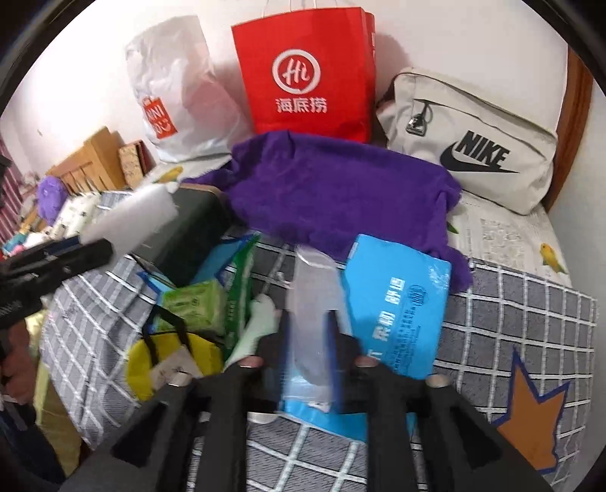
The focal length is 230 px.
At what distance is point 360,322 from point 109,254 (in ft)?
0.58

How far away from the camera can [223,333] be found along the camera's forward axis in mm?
194

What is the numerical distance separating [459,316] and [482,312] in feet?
0.10

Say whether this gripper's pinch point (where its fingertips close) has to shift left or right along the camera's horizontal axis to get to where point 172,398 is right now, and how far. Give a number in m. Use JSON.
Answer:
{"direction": "left", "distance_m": 0.044}

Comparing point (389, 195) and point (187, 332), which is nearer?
point (187, 332)

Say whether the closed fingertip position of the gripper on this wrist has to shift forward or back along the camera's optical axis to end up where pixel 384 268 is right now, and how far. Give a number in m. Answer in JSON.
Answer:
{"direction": "forward", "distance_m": 0.043}

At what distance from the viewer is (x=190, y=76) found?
281mm

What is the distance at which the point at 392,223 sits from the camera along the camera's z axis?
0.27m

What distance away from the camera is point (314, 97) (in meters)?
0.33

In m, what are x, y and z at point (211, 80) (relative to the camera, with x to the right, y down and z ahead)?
(-0.189, -0.347, 0.329)

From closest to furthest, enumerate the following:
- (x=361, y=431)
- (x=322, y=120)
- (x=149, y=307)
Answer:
(x=361, y=431) < (x=149, y=307) < (x=322, y=120)

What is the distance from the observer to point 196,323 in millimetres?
187

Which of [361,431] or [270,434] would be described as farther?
[270,434]

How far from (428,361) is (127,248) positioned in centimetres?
21.9

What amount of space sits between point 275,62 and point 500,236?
448 mm

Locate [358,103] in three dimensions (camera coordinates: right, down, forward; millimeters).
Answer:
(82, -250, 314)

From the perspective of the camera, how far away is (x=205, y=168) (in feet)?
1.35

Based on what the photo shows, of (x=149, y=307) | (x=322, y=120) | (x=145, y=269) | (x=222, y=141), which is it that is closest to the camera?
(x=149, y=307)

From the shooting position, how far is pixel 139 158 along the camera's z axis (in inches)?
25.36

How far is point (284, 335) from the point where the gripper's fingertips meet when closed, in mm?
34

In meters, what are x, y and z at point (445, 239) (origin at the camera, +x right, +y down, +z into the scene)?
(0.145, -0.019, 0.215)

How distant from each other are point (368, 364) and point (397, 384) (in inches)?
0.56

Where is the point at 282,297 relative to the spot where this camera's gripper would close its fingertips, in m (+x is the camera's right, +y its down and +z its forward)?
(-0.027, 0.003, 0.101)

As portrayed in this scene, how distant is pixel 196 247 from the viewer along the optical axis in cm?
24.6

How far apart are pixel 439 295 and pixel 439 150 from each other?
25.7 centimetres

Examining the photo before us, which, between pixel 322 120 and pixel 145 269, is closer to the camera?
pixel 145 269

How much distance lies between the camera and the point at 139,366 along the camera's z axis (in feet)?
0.53
